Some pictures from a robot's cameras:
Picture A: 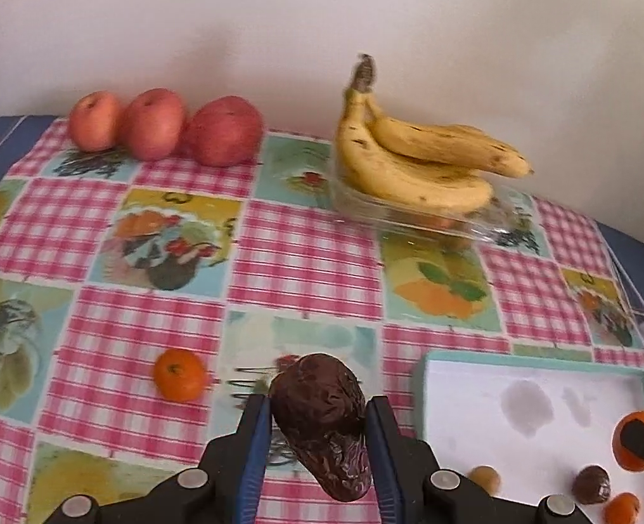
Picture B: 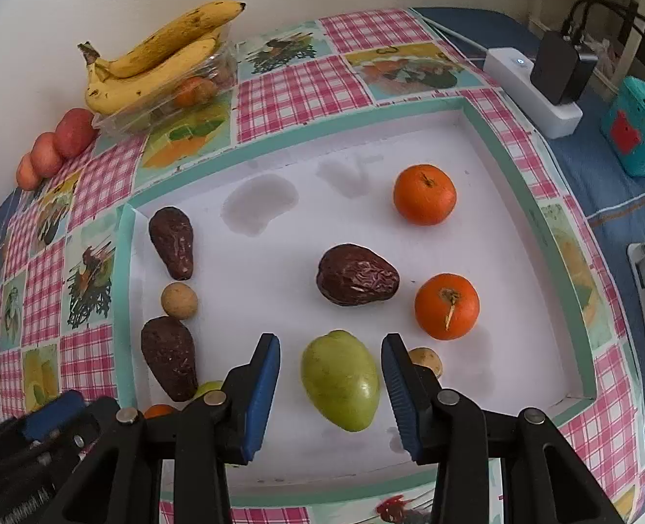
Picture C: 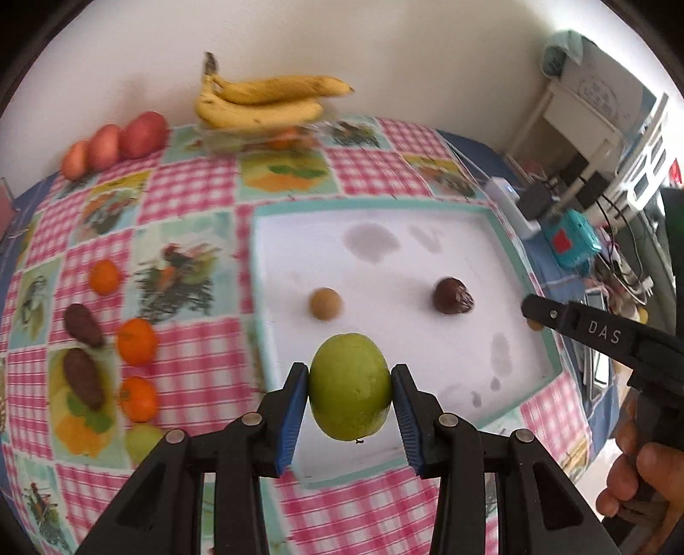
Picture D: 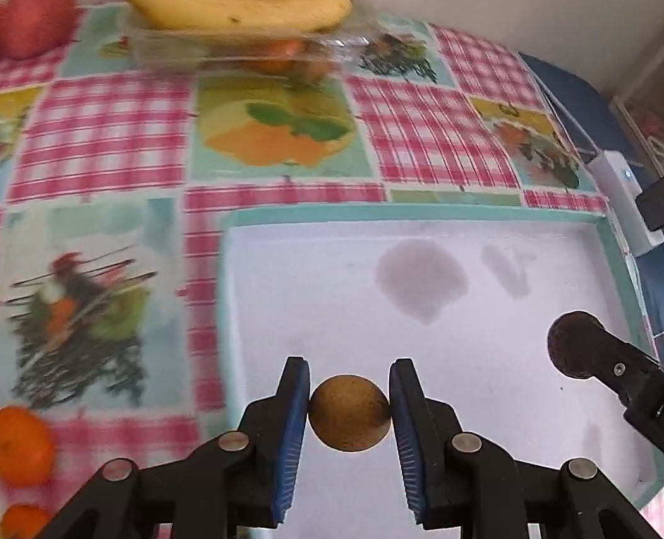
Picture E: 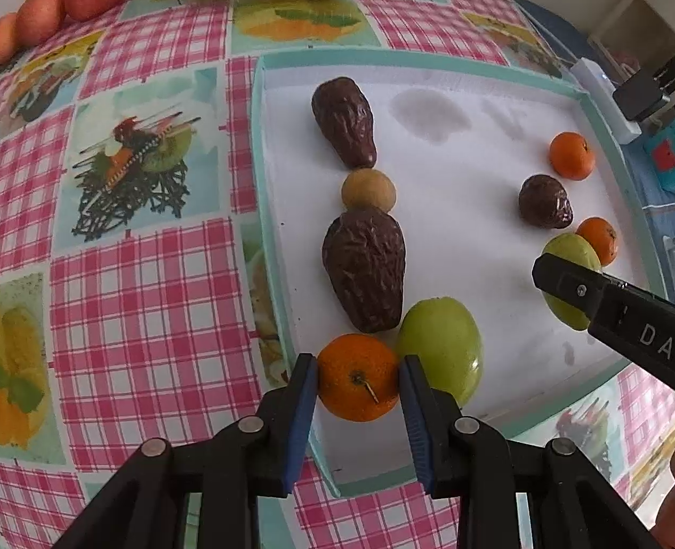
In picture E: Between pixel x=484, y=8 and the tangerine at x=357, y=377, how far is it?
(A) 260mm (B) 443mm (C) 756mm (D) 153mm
(B)
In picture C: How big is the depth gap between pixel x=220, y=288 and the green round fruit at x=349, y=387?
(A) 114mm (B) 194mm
(A)
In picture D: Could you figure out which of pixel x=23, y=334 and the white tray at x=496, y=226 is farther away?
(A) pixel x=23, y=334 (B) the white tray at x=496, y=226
(B)
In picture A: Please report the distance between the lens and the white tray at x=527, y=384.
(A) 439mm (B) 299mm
(B)
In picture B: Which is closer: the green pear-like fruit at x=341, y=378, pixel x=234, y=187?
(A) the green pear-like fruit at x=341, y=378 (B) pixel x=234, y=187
(A)
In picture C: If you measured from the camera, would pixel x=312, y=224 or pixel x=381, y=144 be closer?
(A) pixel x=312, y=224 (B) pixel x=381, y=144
(A)
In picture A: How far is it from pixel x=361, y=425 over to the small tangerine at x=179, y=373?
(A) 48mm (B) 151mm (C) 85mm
(B)
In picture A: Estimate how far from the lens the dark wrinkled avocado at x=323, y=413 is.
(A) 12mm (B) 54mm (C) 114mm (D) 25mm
(C)
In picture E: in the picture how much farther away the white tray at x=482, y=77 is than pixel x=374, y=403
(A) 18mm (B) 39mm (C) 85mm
(C)
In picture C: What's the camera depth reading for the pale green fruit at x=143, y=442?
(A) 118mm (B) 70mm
(A)
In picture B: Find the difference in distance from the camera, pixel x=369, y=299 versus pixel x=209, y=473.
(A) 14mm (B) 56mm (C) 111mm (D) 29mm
(C)
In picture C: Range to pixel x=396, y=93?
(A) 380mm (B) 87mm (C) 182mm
(A)
